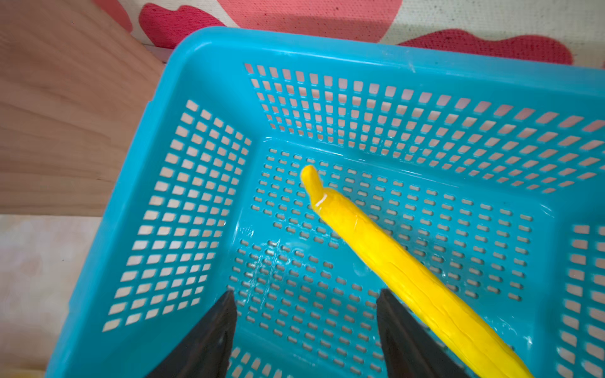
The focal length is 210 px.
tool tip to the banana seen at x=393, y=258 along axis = 5.8 centimetres
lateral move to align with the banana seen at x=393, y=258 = Right 6.7 centimetres
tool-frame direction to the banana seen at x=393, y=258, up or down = Down
